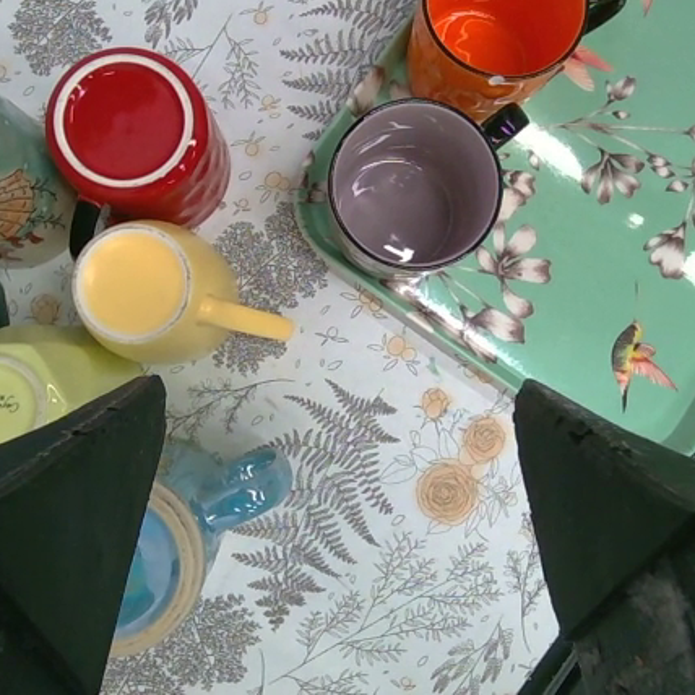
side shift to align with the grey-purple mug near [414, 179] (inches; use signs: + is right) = 2
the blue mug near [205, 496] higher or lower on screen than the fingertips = lower
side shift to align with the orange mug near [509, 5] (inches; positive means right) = 4
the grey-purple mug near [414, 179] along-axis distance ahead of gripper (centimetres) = 24
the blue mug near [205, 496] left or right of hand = left
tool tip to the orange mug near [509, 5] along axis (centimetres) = 31
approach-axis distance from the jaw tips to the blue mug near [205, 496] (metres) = 0.05
